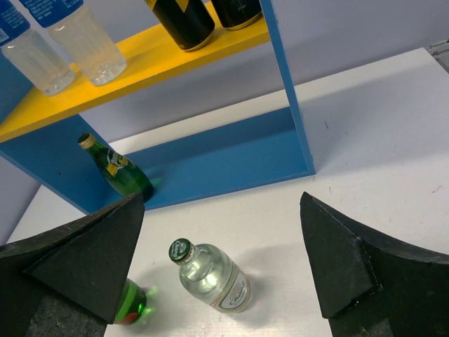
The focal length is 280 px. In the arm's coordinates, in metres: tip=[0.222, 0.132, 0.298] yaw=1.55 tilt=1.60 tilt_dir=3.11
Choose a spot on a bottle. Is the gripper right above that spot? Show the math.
Bottle: pixel (211, 276)
Spot straight below the gripper: (314, 322)
Offset right in the picture ≈ -0.093 m
Offset up in the picture ≈ 0.031 m
Picture right, in the arm's axes = (cos(yaw), sin(yaw)) = (cos(1.55), sin(1.55)) = (0.021, 1.000)
Picture up, in the arm's axes = (-sin(yaw), cos(yaw)) = (-1.000, 0.021)
Move = offset right · picture right + offset up · picture up = -0.093 · (0.021, 1.000) + 0.031 · (-1.000, 0.021) = (-0.033, -0.092) m
Goal = tip + move = (0.222, 0.132) + (-0.033, -0.092) = (0.189, 0.040) m
Length of the move = √((-0.033)² + (-0.092)²) = 0.098 m
Lined up (within 0.02 m)? 0.098 ≥ 0.02, so no
